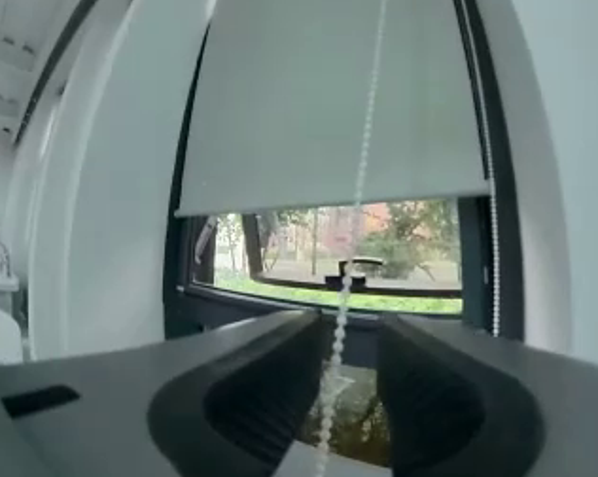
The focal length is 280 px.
- Tell me how far it is between the point at (466, 256) and the point at (133, 228). In centimeters, please.
- 71.6 centimetres
- Tell me how far it is between the point at (146, 294) and the point at (460, 201). In centimeters, please.
- 73.6 centimetres
- Tell me how far it is between the point at (362, 169) and the point at (547, 118). In centimeters, please.
- 30.7 centimetres
- The point at (362, 169) is how far from the camera? In centimeters, please.
- 40.9 centimetres
- Is the point at (460, 201) out past 17 centimetres from the camera? Reply YES or NO.
- YES
